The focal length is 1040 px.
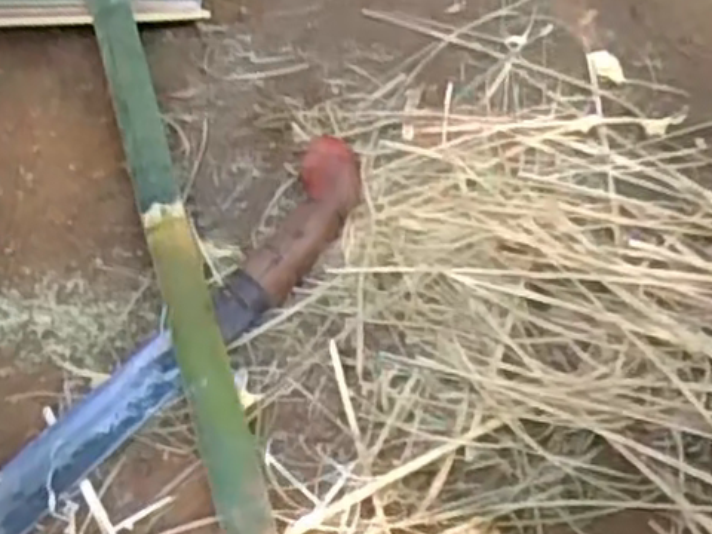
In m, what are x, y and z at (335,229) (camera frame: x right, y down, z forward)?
(-0.014, -0.026, 0.700)

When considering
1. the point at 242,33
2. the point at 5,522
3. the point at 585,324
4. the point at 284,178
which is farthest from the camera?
the point at 242,33

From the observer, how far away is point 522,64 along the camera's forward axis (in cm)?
80.8

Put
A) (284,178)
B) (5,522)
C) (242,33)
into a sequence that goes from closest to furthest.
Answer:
(5,522) → (284,178) → (242,33)

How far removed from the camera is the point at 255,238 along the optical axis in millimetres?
704

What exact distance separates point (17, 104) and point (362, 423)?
377mm

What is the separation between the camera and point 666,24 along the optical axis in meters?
0.856

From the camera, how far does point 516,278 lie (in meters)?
0.682

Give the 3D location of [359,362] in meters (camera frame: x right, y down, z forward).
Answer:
(0.002, 0.060, 0.653)

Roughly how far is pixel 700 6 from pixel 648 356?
35.9 centimetres

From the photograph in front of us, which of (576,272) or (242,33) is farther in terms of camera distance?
(242,33)

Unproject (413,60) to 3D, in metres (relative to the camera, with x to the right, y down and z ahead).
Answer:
(0.046, -0.167, 0.832)

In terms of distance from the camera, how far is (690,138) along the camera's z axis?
0.778 meters

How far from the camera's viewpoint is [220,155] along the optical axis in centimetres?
75.5

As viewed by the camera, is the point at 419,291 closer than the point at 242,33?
Yes

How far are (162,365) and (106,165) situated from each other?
18.7cm

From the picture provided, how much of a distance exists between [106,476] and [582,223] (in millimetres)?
352

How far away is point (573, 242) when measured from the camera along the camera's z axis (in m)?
0.701

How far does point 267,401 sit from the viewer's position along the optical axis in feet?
2.087

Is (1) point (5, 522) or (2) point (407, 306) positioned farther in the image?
(2) point (407, 306)

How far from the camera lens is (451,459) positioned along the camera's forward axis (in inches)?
24.14

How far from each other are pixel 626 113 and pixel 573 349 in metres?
0.219

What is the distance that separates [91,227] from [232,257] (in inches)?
4.19
